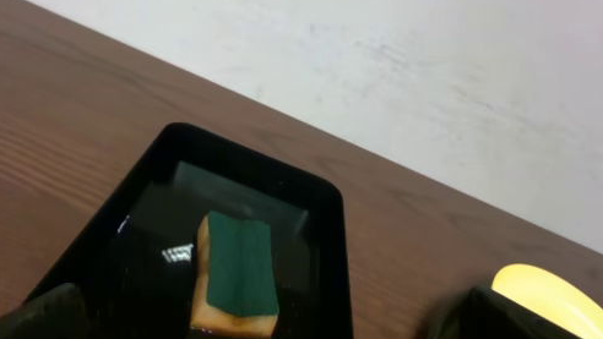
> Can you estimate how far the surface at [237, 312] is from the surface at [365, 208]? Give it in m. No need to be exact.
Around 0.27 m.
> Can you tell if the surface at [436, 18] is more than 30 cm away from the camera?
Yes.
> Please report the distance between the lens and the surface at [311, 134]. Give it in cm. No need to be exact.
Around 60 cm.
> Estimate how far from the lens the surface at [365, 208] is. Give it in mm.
Around 491 mm.
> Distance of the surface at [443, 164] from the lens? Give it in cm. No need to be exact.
Around 64 cm.
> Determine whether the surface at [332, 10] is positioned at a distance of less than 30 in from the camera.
Yes.
